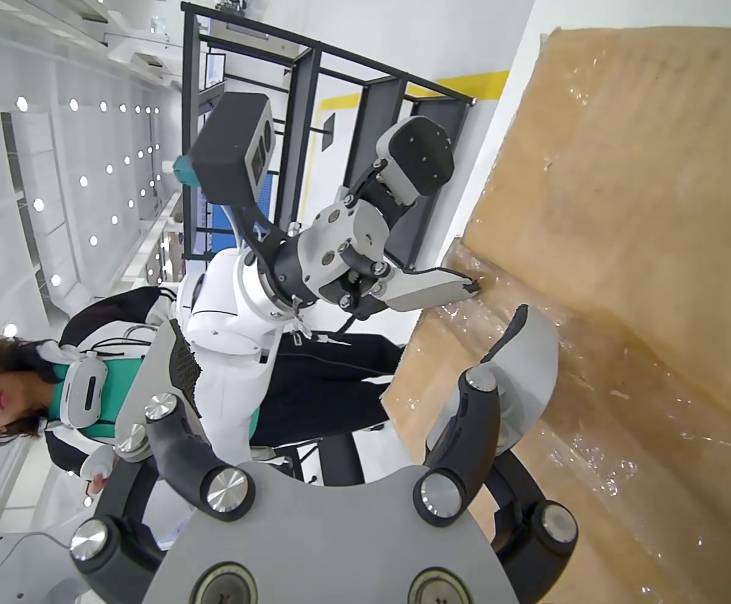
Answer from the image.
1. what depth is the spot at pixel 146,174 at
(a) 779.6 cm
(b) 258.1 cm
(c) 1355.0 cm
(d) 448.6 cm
d
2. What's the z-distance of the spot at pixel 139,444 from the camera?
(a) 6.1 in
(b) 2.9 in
b
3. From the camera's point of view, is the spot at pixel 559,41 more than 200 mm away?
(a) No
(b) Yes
a
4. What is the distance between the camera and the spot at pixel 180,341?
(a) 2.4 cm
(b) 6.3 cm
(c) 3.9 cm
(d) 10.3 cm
d
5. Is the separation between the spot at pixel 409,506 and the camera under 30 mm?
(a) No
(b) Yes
a
